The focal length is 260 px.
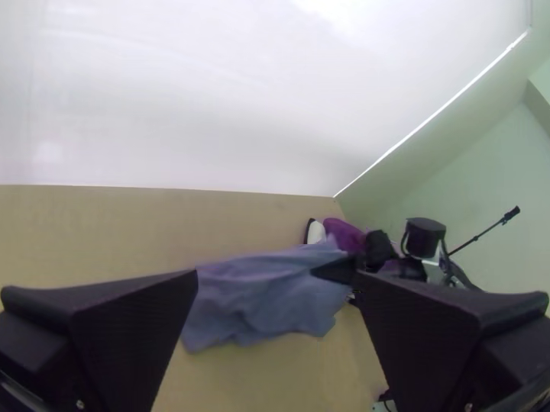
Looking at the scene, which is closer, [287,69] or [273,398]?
[273,398]

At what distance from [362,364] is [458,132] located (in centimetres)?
138.7

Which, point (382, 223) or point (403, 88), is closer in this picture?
point (403, 88)

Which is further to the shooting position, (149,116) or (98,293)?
(149,116)

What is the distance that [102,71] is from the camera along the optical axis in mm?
343

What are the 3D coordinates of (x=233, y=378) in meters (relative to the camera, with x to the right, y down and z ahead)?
(-0.071, 0.295, 0.378)

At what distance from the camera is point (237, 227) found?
591 mm

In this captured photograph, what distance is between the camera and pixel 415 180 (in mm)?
1700

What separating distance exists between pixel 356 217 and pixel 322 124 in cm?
122.9

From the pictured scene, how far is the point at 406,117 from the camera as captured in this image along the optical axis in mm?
901

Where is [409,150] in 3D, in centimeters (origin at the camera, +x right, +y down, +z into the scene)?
(69.0, -28.6, 120.5)

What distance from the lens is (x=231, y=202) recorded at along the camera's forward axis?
0.621m

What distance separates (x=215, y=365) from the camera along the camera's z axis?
374 millimetres

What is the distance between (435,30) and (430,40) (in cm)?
4.3

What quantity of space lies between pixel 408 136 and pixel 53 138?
4.128ft

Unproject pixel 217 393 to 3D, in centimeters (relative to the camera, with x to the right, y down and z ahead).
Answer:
(-9.4, 30.6, 34.4)

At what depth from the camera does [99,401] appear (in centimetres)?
4.0

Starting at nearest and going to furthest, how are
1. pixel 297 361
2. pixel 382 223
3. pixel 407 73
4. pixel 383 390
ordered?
pixel 297 361 < pixel 383 390 < pixel 407 73 < pixel 382 223

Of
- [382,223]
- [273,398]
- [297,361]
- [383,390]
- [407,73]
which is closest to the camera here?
[273,398]

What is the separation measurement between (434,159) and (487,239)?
2.627ft

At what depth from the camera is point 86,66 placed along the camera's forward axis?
1.038 feet

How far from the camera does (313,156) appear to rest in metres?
0.898
